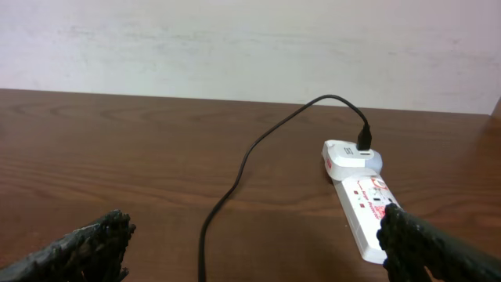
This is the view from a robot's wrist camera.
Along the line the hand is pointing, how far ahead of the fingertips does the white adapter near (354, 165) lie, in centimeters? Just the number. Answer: 21.7
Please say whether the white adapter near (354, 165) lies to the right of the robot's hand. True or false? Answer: true
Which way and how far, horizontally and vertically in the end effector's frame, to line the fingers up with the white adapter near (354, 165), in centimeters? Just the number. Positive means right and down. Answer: [13.7, 9.7]
